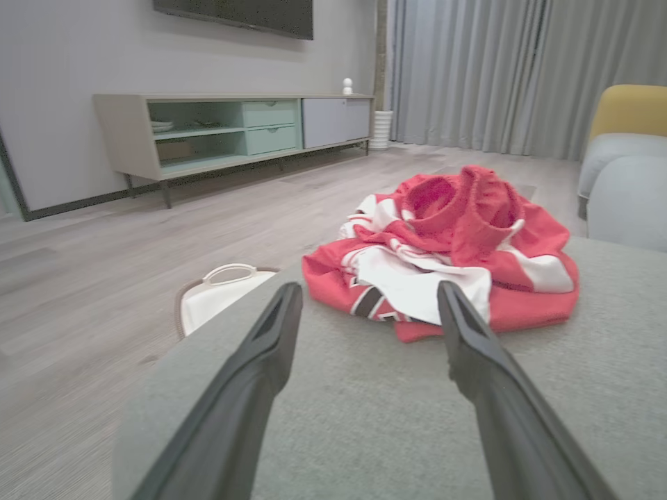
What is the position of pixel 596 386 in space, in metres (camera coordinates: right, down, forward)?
(0.171, 0.089, 0.198)

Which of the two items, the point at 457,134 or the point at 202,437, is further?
the point at 457,134

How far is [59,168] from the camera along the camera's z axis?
5.402 ft

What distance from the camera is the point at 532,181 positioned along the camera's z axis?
2.276m

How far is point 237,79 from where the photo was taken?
2.255 metres

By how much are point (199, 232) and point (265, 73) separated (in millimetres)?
1475

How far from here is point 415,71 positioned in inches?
143.09

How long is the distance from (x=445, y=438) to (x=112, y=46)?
213.9 cm

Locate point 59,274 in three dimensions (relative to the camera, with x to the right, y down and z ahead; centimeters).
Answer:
(-88.6, 8.1, 116.1)

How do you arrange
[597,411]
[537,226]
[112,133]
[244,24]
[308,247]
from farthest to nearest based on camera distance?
[244,24]
[112,133]
[308,247]
[537,226]
[597,411]

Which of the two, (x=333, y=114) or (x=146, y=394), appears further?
(x=333, y=114)

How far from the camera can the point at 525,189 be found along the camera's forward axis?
2051 millimetres

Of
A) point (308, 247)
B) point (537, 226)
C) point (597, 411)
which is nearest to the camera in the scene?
point (597, 411)

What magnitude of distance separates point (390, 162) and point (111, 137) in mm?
1909

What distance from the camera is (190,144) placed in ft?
6.613

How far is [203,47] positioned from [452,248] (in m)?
2.262

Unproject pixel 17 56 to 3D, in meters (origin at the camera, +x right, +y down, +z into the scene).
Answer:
(-1.259, -0.772, 1.429)

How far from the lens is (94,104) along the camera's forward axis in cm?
169.0

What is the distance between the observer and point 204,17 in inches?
75.11

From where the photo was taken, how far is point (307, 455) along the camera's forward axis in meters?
0.191

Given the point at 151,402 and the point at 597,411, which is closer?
the point at 597,411

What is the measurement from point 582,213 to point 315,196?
1396mm

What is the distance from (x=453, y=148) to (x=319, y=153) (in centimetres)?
150.9
